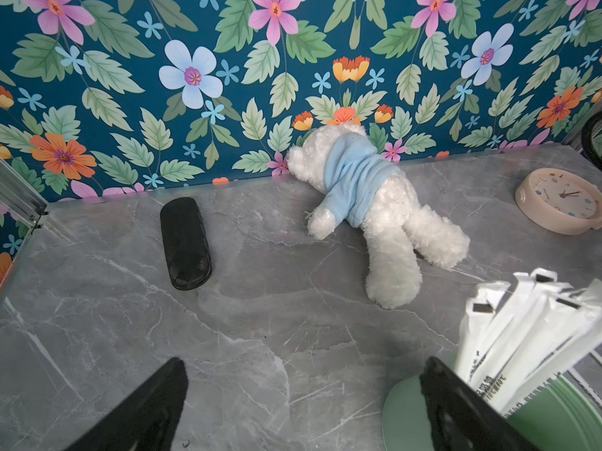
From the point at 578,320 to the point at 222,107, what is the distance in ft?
1.501

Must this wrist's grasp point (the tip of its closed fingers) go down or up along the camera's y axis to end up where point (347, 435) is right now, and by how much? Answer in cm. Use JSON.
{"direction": "down", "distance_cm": 16.7}

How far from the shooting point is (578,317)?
12.5 cm

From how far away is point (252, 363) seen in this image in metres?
0.319

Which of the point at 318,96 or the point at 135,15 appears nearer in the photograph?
the point at 135,15

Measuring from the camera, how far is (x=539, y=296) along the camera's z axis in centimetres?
14.0

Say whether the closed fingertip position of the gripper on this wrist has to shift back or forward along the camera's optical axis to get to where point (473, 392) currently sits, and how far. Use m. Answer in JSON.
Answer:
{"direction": "back", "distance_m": 0.022}

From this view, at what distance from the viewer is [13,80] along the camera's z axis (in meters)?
0.352

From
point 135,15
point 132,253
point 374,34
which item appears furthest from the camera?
point 132,253

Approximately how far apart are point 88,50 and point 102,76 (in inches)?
1.16

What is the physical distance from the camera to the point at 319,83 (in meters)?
0.414

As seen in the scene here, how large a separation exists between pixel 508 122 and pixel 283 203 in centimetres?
51.5

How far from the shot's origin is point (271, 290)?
376 millimetres

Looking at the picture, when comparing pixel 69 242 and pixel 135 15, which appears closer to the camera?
pixel 135 15

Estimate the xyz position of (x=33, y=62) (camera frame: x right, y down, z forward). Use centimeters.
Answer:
(-35.1, -20.2, 34.2)

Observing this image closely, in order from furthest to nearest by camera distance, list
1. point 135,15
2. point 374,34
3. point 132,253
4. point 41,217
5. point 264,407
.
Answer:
point 41,217 → point 132,253 → point 374,34 → point 135,15 → point 264,407

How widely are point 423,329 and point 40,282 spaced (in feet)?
1.843

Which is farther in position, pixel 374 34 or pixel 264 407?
pixel 374 34

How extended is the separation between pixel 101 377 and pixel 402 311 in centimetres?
39.6

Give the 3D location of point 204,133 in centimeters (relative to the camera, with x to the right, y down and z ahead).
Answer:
(-16.6, -14.9, 44.2)

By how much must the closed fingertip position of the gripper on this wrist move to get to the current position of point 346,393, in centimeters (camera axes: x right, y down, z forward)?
(5.2, 13.8, 20.4)

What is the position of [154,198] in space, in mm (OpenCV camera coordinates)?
(-278, -48, 489)

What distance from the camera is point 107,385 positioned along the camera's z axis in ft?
1.009

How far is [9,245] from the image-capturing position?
0.444 metres

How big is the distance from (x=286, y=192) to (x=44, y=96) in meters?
0.376

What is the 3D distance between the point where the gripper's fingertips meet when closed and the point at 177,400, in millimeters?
46

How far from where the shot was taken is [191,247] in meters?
0.381
